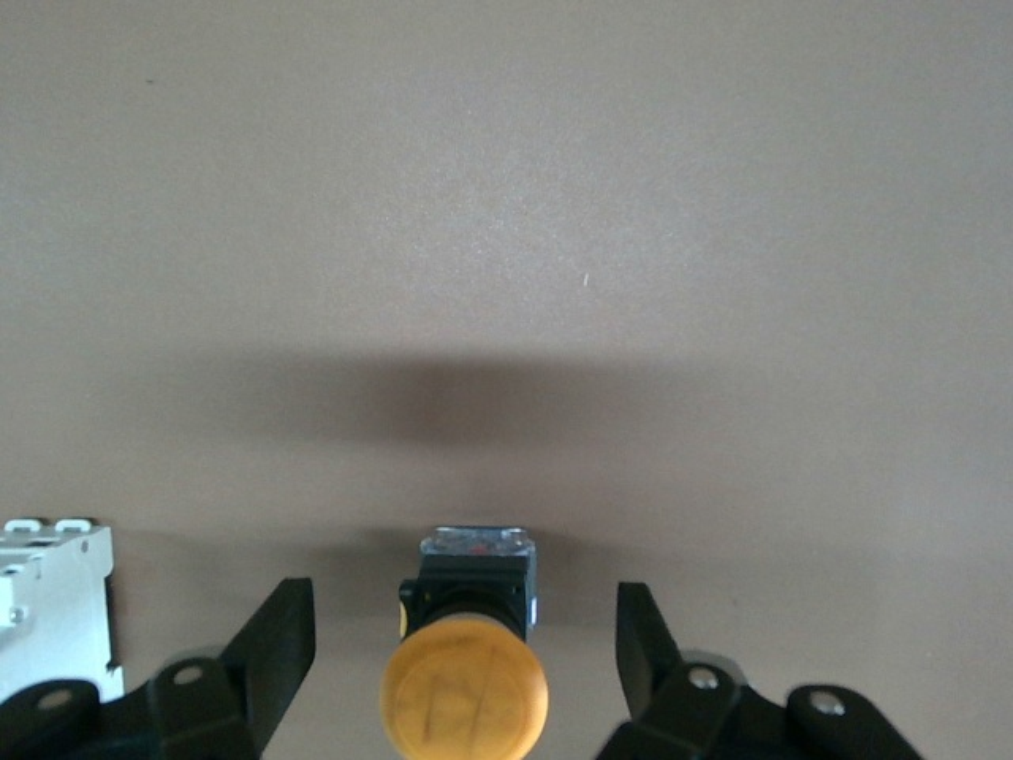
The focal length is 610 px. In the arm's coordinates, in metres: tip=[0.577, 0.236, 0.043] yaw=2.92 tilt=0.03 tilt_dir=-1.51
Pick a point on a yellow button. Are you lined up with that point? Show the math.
Yellow button: pixel (466, 689)
Going straight down, the gripper lands at: (470, 605)
Gap right in the image ≈ 0.001 m
Gap up in the image ≈ -0.007 m
Image right, in the arm's axes = (cos(yaw), sin(yaw)) = (cos(2.92), sin(2.92)) = (-0.976, 0.220)
Image up, in the arm's axes = (-sin(yaw), cos(yaw)) = (-0.220, -0.976)
Move = gap right × image right + gap up × image up = 0.001 × (-0.976, 0.220) + (-0.007) × (-0.220, -0.976) = (0.001, 0.007) m
New position = tip + move = (0.577, 0.236) + (0.001, 0.007) = (0.578, 0.243) m
Distance to move = √(0.001² + 0.007²) = 0.007 m
Lined up (within 0.02 m)? 0.007 < 0.02, so yes
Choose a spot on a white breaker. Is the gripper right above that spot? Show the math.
White breaker: pixel (54, 566)
Going straight down, the gripper lands at: (470, 605)
Gap right in the image ≈ -0.130 m
Gap up in the image ≈ 0.003 m
Image right, in the arm's axes = (cos(yaw), sin(yaw)) = (cos(2.92), sin(2.92)) = (-0.976, 0.220)
Image up, in the arm's axes = (-sin(yaw), cos(yaw)) = (-0.220, -0.976)
Move = gap right × image right + gap up × image up = -0.130 × (-0.976, 0.220) + 0.003 × (-0.220, -0.976) = (0.126, -0.032) m
New position = tip + move = (0.577, 0.236) + (0.126, -0.032) = (0.703, 0.204) m
Distance to move = √(0.126² + (-0.032)²) = 0.130 m
Lined up (within 0.02 m)? 0.130 ≥ 0.02, so no
